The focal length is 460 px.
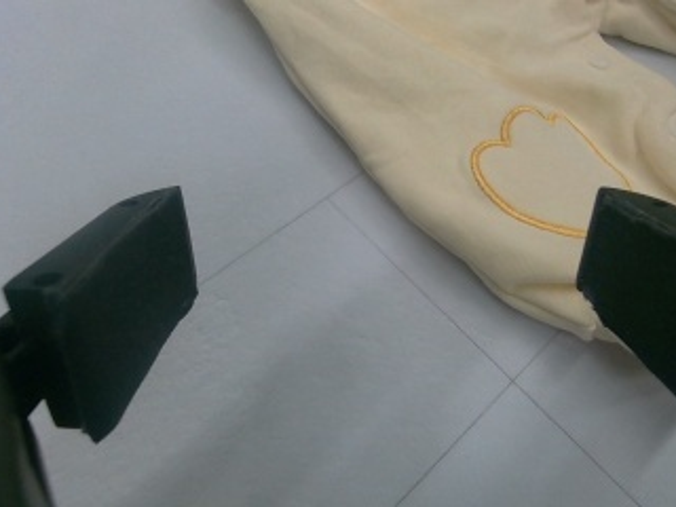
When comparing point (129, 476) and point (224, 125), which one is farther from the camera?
point (224, 125)

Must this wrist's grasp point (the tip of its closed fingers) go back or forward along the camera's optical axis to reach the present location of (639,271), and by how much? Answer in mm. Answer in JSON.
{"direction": "back", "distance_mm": 30}

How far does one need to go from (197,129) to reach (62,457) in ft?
0.417

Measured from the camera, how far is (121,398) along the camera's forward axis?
75 millimetres

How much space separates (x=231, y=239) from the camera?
169mm

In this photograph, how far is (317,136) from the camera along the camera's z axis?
0.634 feet

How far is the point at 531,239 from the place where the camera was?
0.145 metres

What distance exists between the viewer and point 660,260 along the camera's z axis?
73 mm

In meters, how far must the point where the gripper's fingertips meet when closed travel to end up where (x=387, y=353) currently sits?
0.057

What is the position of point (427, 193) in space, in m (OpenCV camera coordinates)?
(0.031, -0.021, 0.158)

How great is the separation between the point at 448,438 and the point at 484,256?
5.8 cm

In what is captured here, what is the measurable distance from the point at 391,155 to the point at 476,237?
44 millimetres

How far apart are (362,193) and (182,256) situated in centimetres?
9.9

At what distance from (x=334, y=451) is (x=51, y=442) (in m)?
0.082

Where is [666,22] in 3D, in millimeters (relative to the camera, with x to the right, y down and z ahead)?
(156, -110, 210)

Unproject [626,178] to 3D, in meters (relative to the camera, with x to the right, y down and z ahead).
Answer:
(0.106, -0.028, 0.164)

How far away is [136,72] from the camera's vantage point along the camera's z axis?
0.209 metres

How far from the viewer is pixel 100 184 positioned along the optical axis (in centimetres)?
17.9

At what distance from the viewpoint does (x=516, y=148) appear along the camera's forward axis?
0.162 meters

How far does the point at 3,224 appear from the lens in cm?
17.0

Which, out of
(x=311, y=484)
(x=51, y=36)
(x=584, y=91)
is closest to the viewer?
(x=311, y=484)

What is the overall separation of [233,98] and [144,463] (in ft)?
0.481

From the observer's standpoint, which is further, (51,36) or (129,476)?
(51,36)

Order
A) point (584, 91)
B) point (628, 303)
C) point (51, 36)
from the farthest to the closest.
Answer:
1. point (51, 36)
2. point (584, 91)
3. point (628, 303)

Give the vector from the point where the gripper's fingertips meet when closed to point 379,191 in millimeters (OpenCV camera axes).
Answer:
(8, -20, 73)

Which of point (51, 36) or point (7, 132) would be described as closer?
point (7, 132)

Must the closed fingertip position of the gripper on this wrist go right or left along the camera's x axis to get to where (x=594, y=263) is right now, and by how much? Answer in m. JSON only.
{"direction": "right", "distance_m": 0.042}
